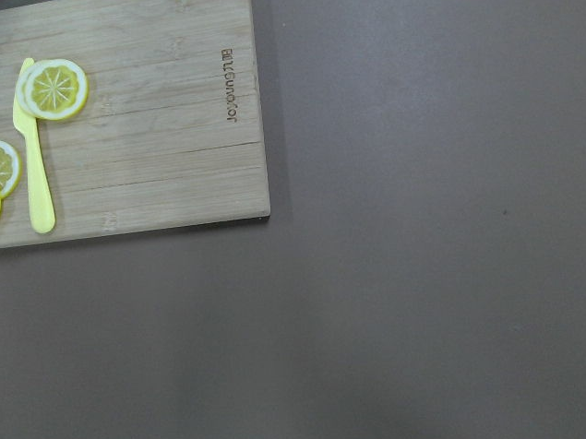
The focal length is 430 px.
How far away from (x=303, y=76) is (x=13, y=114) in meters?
0.279

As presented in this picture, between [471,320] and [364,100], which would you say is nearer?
[471,320]

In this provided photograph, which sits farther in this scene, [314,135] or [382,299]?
[314,135]

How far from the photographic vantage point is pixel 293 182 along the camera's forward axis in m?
0.384

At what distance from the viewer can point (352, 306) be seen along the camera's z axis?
1.194 ft

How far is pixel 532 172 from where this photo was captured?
0.359m

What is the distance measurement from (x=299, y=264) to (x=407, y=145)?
0.464 ft

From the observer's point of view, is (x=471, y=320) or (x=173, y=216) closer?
(x=471, y=320)

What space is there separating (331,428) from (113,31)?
16.21 inches

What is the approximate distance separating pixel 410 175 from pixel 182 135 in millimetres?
206

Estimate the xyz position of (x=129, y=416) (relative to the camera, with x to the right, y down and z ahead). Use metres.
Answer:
(-0.144, 0.174, 0.376)

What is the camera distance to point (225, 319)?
14.82 inches

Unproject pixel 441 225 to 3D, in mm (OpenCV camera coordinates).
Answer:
(126, 5, 363)

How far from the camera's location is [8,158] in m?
0.399

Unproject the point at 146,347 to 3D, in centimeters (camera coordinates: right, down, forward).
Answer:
(-13.1, 11.4, 38.2)

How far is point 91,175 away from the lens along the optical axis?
39.1cm

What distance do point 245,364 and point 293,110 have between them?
23.1cm

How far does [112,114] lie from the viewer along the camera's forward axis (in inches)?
15.61

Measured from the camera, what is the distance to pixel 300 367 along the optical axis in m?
0.363

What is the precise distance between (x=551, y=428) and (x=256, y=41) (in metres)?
0.416

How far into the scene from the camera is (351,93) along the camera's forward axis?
1.271 ft
